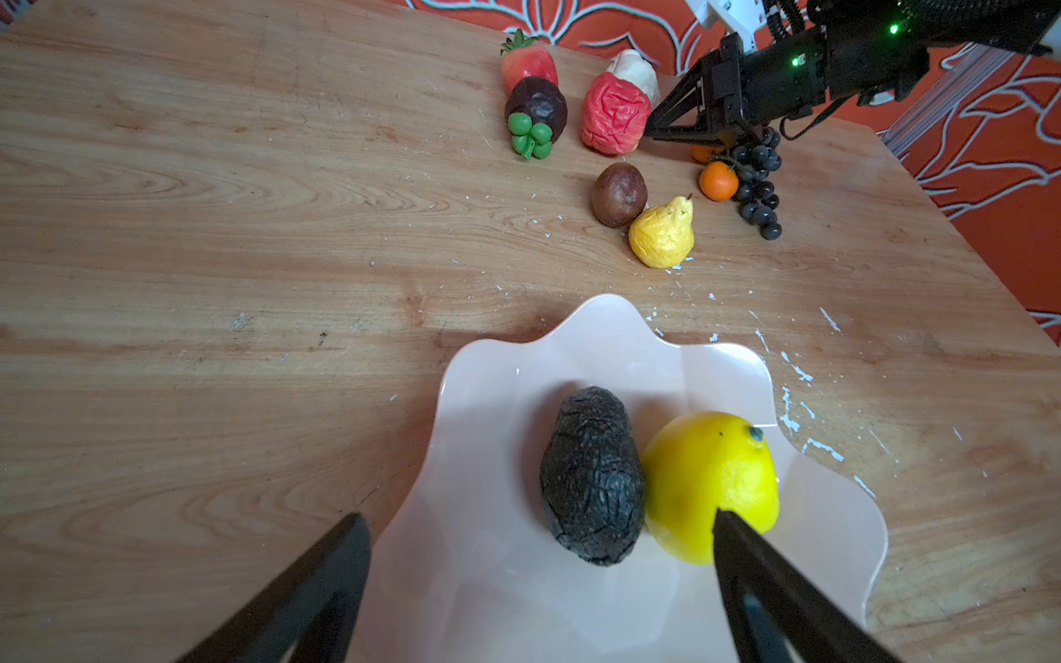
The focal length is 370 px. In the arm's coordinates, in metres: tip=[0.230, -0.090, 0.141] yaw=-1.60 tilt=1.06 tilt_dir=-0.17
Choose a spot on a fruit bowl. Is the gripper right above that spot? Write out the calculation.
Fruit bowl: pixel (487, 573)
Spot straight below the gripper: (478, 556)
Error right in the image: about 0.005 m
Error up in the image: about -0.007 m
Image right, in the arm's axes = (cos(yaw), sin(yaw)) = (cos(-1.60), sin(-1.60)) = (-0.029, -1.000)
Image up, in the arm's axes = (-sin(yaw), cos(yaw)) = (1.000, -0.029)
Move = error right * image right + error up * image up = 0.005 * (-0.029, -1.000) + (-0.007) * (1.000, -0.029) = (-0.007, -0.005) m
Goal = tip + move = (0.230, -0.090) + (-0.007, -0.005) = (0.223, -0.095) m
Distance to move = sqrt((-0.007)^2 + (-0.005)^2) = 0.009 m
Lined up (within 0.02 m)? 0.009 < 0.02, so yes
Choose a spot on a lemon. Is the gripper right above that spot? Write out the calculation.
Lemon: pixel (705, 476)
Spot straight below the gripper: (478, 556)
Error right in the image: about 0.094 m
Error up in the image: about 0.028 m
Image right, in the arm's axes = (cos(yaw), sin(yaw)) = (cos(-1.60), sin(-1.60)) = (-0.029, -1.000)
Image up, in the arm's axes = (-sin(yaw), cos(yaw)) = (1.000, -0.029)
Move = error right * image right + error up * image up = 0.094 * (-0.029, -1.000) + 0.028 * (1.000, -0.029) = (0.025, -0.095) m
Goal = tip + move = (0.230, -0.090) + (0.025, -0.095) = (0.255, -0.185) m
Distance to move = sqrt(0.025^2 + (-0.095)^2) = 0.098 m
Lined up (within 0.02 m)? 0.098 >= 0.02, so no
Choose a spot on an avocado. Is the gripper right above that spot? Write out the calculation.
Avocado: pixel (595, 476)
Spot straight below the gripper: (478, 556)
Error right in the image: about 0.048 m
Error up in the image: about 0.029 m
Image right, in the arm's axes = (cos(yaw), sin(yaw)) = (cos(-1.60), sin(-1.60)) = (-0.029, -1.000)
Image up, in the arm's axes = (-sin(yaw), cos(yaw)) = (1.000, -0.029)
Move = error right * image right + error up * image up = 0.048 * (-0.029, -1.000) + 0.029 * (1.000, -0.029) = (0.028, -0.049) m
Goal = tip + move = (0.230, -0.090) + (0.028, -0.049) = (0.258, -0.139) m
Distance to move = sqrt(0.028^2 + (-0.049)^2) = 0.056 m
Lined up (within 0.02 m)? 0.056 >= 0.02, so no
